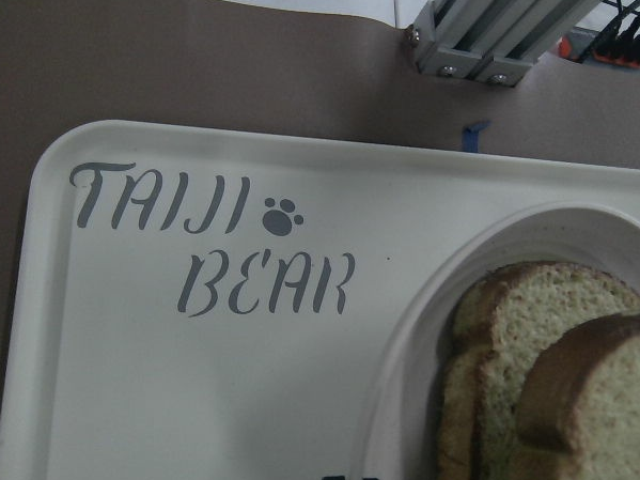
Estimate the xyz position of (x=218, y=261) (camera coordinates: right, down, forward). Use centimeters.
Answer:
(-4.7, 1.0, 23.1)

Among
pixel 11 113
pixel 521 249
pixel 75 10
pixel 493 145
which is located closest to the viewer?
pixel 521 249

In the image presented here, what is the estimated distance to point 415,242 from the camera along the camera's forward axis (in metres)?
0.26

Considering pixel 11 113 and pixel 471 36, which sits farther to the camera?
pixel 471 36

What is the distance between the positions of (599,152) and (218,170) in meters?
0.24

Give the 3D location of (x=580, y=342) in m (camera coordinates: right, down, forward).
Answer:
(0.080, 0.031, 0.152)

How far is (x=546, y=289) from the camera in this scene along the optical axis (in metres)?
0.17

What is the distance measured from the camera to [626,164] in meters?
0.32

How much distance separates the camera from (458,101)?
0.958 ft

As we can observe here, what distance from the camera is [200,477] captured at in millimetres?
205

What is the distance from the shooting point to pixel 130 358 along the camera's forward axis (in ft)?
0.69

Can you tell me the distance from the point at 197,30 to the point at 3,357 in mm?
180

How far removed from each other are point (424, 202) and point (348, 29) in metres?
0.11

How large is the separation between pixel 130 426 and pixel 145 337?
0.118 feet

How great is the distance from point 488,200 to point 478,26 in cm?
9.2

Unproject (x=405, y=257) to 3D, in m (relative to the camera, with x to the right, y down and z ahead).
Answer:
(0.044, 0.009, 0.257)

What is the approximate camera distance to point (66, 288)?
0.690 ft

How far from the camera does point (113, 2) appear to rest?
251mm

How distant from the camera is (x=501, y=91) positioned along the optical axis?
0.993 feet

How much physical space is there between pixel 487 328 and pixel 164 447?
0.14m

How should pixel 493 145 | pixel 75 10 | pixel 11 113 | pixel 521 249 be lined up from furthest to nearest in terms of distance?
pixel 493 145 > pixel 75 10 > pixel 11 113 > pixel 521 249

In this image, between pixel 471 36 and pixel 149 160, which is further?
pixel 471 36

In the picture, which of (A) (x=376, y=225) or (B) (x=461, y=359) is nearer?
(B) (x=461, y=359)
